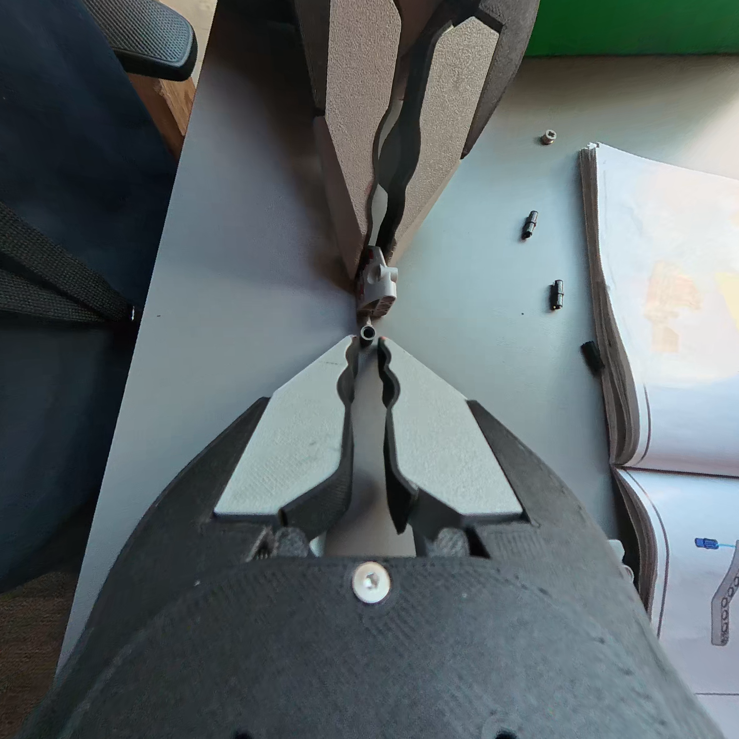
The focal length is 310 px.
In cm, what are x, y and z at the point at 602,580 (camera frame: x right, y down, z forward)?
(4.1, 3.7, 5.4)

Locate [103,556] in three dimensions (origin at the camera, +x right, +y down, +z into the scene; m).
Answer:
(-0.104, 0.074, 0.122)

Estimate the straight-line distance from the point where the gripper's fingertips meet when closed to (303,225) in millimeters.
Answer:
73

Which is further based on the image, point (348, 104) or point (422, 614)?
point (348, 104)

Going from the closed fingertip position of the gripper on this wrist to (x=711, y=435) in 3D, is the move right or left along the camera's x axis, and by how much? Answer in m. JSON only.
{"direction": "right", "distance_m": 0.164}

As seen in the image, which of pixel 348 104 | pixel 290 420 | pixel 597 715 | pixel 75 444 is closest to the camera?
pixel 597 715

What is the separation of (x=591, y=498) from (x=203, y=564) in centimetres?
16.9

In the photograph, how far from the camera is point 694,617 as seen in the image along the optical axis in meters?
0.13

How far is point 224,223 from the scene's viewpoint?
0.529 ft

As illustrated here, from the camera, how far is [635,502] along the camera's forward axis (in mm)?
141

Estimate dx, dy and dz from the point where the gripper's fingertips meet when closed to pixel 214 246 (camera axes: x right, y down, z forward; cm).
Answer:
(-7.8, -4.9, 0.5)

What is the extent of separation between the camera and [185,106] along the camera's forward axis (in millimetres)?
776

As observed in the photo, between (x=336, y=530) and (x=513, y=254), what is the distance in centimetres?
17.2

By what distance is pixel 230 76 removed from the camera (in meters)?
0.18

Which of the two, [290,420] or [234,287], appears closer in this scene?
[290,420]

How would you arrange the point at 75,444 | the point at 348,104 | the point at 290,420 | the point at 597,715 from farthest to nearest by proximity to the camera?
the point at 75,444 → the point at 348,104 → the point at 290,420 → the point at 597,715

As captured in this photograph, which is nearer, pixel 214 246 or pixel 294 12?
pixel 294 12

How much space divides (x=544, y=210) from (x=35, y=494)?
0.965 feet

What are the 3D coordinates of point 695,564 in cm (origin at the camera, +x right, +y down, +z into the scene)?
(13.8, 8.3, 13.2)

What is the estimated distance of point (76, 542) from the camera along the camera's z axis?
0.526ft

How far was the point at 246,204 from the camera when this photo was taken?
165mm

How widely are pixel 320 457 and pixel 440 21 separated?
0.551 ft

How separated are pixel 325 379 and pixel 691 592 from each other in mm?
179

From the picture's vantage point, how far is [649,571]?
13.2 cm

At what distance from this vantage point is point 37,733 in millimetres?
39

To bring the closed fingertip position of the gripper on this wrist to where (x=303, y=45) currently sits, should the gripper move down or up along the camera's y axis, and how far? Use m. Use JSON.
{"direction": "up", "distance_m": 0.094}

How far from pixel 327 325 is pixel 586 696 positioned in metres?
0.14
